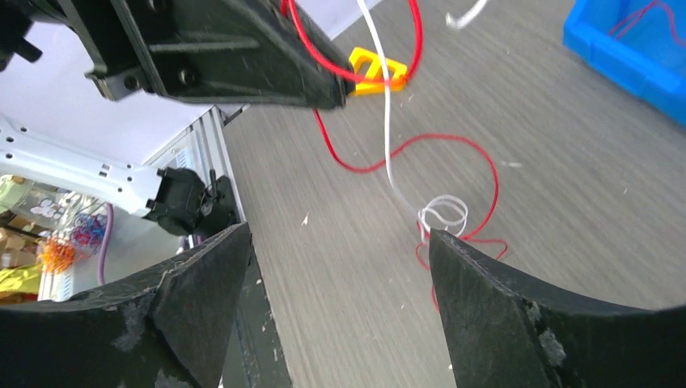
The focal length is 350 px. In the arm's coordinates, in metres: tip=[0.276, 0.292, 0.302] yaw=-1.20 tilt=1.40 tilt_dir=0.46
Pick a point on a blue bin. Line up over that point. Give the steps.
Blue bin: at (639, 60)
Spot straight below the gripper: (460, 326)
Gap right in the image: about 0.221 m
Gap up in the image: about 0.226 m
Image right, in the arm's axes = (cos(yaw), sin(yaw)) = (cos(-1.20), sin(-1.20)) = (0.362, -0.932)
Image up, in the arm's axes = (-sin(yaw), cos(yaw)) = (0.932, 0.362)
Move = gap right * image right + gap up * image up = 0.221 * (0.362, -0.932) + 0.226 * (0.932, 0.362) = (0.291, -0.124) m
Goal = tip + move = (0.276, 0.292) + (0.291, -0.124) = (0.567, 0.168) m
Length of the move = sqrt(0.291^2 + (-0.124)^2) = 0.316 m
Lined up to begin with (within 0.02 m)? 0.316 >= 0.02, so no
